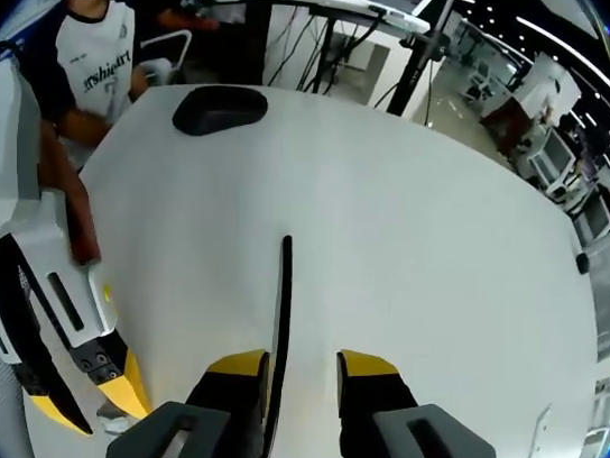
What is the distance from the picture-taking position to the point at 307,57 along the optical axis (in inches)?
48.54

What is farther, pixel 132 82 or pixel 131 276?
pixel 132 82

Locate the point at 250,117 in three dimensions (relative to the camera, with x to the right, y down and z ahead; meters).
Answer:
(-0.054, -0.113, 0.217)

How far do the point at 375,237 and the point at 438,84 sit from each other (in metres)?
4.024

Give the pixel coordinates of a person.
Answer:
[95,60]

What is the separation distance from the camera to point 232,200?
18.2 cm

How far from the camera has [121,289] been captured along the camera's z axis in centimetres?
12.7

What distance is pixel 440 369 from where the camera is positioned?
0.467 ft

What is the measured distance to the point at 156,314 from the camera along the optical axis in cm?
12.6

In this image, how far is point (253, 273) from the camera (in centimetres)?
15.6

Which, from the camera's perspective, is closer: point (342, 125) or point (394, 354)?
point (394, 354)

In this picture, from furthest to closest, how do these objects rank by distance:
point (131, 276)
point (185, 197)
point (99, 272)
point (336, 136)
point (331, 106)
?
point (331, 106)
point (336, 136)
point (185, 197)
point (131, 276)
point (99, 272)

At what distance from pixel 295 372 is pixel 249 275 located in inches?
2.78

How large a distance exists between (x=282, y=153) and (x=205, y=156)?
2.84 inches

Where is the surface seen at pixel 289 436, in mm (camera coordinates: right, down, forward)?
(-7, 127, 105)

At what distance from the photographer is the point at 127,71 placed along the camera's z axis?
394 millimetres

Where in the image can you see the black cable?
(283, 296)

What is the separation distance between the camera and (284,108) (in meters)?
0.261

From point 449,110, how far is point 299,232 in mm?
3065
